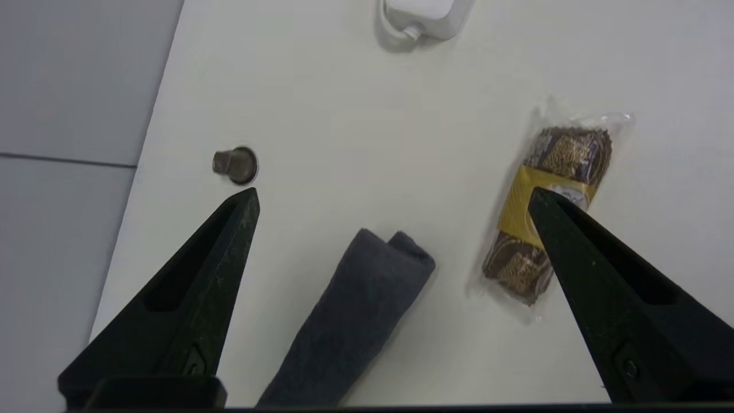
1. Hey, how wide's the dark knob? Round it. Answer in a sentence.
Width-wise, the dark knob comes in at 4 cm.
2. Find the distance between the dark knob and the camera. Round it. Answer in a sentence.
In this image, the depth of the dark knob is roughly 32 cm.
